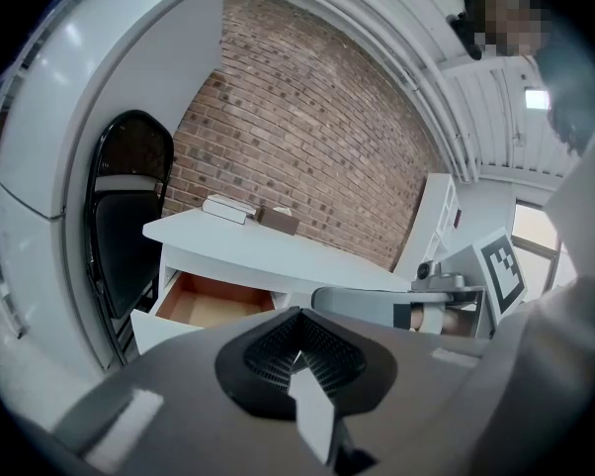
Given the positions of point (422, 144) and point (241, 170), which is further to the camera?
point (422, 144)

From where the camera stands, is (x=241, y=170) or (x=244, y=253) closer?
(x=244, y=253)

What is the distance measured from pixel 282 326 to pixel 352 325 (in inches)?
1.72

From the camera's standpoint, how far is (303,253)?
53.3 centimetres

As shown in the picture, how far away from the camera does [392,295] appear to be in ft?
0.309

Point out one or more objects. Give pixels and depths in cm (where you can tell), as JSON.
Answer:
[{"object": "brick wall", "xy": [310, 125], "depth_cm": 81.9}, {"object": "black chair", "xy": [122, 234]}]

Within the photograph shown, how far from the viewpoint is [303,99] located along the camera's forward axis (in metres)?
0.750

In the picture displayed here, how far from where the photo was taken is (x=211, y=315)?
38.4 centimetres

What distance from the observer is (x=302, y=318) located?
9.9 cm

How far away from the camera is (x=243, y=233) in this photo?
46.3cm

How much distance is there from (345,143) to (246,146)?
68.2cm

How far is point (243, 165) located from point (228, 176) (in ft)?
0.333

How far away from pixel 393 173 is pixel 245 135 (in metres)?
1.296

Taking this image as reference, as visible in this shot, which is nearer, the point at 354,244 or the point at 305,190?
the point at 305,190

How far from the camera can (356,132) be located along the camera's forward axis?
944 millimetres

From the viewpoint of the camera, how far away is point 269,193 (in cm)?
85.4

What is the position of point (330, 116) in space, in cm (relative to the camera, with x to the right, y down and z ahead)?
(22.4, -83.7, 84.5)

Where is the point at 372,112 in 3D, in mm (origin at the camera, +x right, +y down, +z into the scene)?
(617, -1049, 945)
